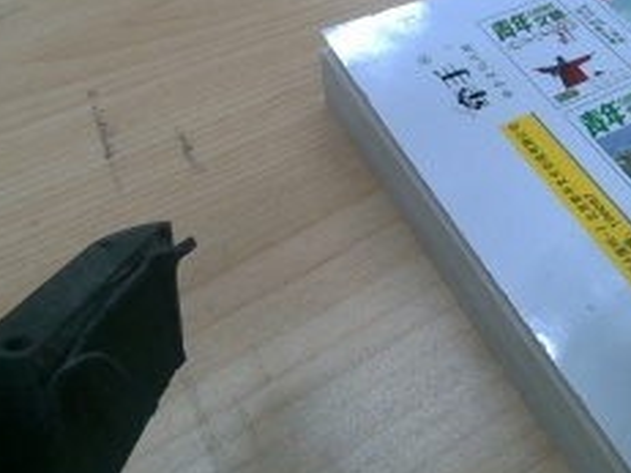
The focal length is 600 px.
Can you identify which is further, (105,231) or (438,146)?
(105,231)

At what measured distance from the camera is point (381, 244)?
14.7cm

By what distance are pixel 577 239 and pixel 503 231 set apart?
15 millimetres

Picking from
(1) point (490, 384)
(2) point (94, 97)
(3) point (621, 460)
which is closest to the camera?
(3) point (621, 460)

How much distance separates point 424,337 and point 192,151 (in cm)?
8.4

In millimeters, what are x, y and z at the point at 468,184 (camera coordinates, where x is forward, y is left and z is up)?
(125, -33, 11)

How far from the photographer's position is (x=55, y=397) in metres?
0.07

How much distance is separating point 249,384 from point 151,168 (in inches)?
2.75

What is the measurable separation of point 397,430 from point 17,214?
11.8cm

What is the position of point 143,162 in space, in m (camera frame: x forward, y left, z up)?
(0.171, 0.048, 0.021)

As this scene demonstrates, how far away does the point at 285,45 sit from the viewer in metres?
0.19

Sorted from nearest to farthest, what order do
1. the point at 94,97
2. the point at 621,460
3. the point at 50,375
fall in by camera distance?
the point at 50,375
the point at 621,460
the point at 94,97

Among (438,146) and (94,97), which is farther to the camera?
(94,97)

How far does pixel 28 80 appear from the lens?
19.4cm

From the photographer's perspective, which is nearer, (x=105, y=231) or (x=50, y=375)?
(x=50, y=375)

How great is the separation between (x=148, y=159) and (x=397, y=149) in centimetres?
7.6

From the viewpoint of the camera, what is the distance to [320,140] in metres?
0.17

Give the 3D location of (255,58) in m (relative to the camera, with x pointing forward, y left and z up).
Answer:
(0.186, 0.018, 0.056)

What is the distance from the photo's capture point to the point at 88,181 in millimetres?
170

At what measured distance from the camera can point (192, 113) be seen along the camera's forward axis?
17.8cm

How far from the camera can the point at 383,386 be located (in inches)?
5.14

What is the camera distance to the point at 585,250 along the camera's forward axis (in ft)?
0.38
